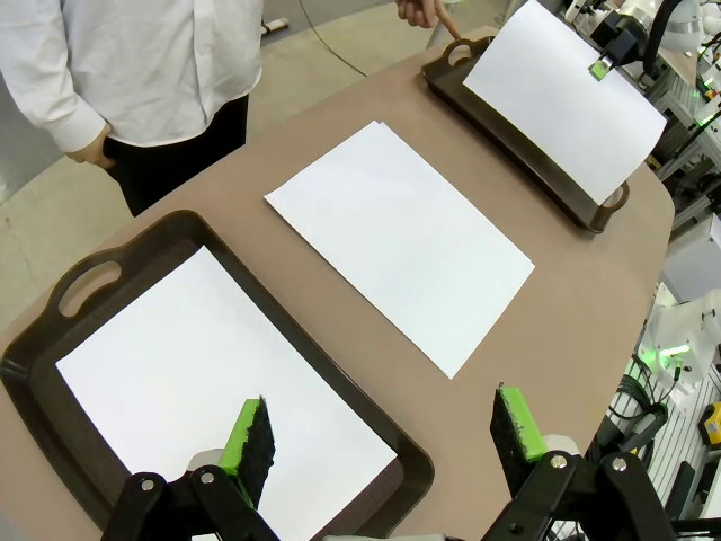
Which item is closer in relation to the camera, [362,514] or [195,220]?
[362,514]

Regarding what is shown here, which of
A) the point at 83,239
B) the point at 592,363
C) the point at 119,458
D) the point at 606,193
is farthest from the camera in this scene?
the point at 83,239

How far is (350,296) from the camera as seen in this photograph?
1.464ft

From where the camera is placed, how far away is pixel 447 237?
510 millimetres

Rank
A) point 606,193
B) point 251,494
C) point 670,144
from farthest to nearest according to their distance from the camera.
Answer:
point 670,144, point 606,193, point 251,494

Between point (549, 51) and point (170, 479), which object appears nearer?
point (170, 479)

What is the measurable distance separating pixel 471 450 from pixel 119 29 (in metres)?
0.66

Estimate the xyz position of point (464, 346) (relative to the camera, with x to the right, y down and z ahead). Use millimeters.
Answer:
(123, 84, 458)

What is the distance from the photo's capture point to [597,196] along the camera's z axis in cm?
56.7

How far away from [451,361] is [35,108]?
615 millimetres

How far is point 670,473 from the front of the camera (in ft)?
2.07

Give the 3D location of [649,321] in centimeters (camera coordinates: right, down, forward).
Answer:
(64.0, 10.5, 73.4)

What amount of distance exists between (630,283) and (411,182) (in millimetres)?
410

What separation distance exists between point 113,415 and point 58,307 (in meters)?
0.12

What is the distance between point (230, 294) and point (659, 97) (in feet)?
7.10

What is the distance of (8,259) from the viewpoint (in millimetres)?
1121

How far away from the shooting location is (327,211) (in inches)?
18.89

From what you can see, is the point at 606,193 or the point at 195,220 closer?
the point at 195,220

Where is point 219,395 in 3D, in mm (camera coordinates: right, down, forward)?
(-135, 117, 368)

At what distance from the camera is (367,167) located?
520 mm

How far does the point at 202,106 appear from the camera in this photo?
566 mm

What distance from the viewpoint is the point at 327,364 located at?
0.39 metres

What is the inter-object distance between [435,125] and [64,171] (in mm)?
1506
